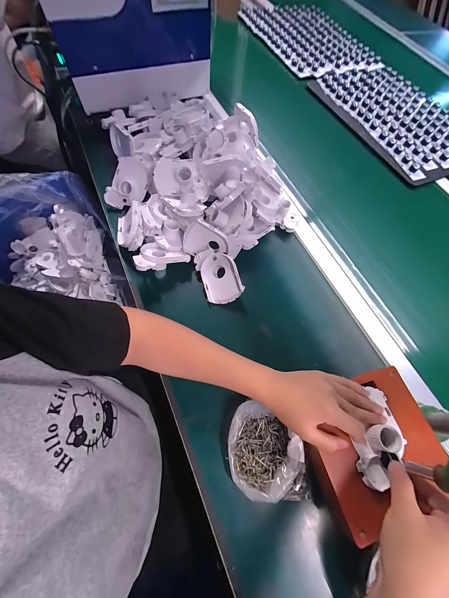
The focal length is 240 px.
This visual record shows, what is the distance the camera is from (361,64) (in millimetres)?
756

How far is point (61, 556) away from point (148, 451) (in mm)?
189

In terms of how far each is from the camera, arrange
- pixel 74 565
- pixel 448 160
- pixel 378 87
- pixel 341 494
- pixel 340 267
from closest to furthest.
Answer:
pixel 74 565 < pixel 341 494 < pixel 340 267 < pixel 448 160 < pixel 378 87

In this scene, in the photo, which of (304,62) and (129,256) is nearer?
(129,256)

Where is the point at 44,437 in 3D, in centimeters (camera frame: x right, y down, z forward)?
(-15.9, 12.2, 20.9)

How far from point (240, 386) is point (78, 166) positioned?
87.8 cm

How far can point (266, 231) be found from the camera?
1.520 ft

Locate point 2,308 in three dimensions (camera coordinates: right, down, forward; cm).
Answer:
(-18.6, 0.8, 19.9)

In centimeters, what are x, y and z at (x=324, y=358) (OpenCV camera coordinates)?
(16.9, 10.0, 40.0)

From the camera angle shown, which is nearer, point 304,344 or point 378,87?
point 304,344

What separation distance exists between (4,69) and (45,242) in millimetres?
450

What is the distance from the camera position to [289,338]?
407 millimetres

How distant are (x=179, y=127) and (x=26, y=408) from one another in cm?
52.2

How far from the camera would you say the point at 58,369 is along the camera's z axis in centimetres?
23.4

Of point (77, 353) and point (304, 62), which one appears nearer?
point (77, 353)

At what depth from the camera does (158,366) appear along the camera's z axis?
1.092 ft

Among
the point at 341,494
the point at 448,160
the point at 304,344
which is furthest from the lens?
the point at 448,160

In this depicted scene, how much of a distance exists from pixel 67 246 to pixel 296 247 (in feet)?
1.892

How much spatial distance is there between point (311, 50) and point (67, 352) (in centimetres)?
109.8

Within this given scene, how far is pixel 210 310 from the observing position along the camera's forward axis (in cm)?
41.7

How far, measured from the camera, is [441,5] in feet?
5.281

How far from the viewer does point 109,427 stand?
0.273 m

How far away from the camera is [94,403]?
0.852ft
